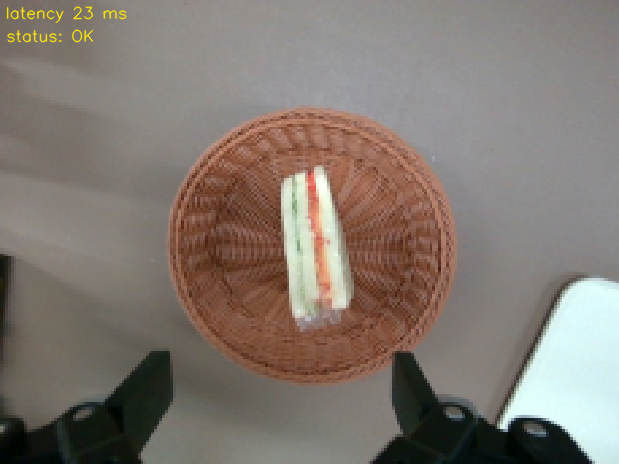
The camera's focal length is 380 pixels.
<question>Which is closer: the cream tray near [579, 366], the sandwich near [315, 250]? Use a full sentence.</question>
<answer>Looking at the cream tray near [579, 366] and the sandwich near [315, 250], the camera sits closer to the sandwich.</answer>
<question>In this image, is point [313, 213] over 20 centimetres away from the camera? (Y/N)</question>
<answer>Y</answer>
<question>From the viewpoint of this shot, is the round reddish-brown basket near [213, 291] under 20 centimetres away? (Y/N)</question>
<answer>N</answer>
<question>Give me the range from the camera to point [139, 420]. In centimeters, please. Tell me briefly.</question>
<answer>Point [139, 420] appears at a camera distance of 12.0 centimetres.</answer>
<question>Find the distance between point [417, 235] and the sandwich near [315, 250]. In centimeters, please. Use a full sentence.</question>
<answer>Taking depth into account, point [417, 235] and the sandwich near [315, 250] are 13.0 centimetres apart.</answer>
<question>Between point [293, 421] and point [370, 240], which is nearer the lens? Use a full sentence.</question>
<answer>Point [370, 240] and point [293, 421] differ in depth, and the closer of them is point [370, 240].</answer>
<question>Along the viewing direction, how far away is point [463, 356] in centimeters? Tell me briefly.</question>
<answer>From the lens, point [463, 356] is about 45.8 centimetres away.</answer>
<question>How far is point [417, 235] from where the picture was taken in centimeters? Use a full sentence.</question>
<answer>In this image, the depth of point [417, 235] is roughly 40.0 centimetres.</answer>
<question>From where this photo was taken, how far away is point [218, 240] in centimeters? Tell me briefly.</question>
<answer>The range from the camera to point [218, 240] is 42.5 centimetres.</answer>
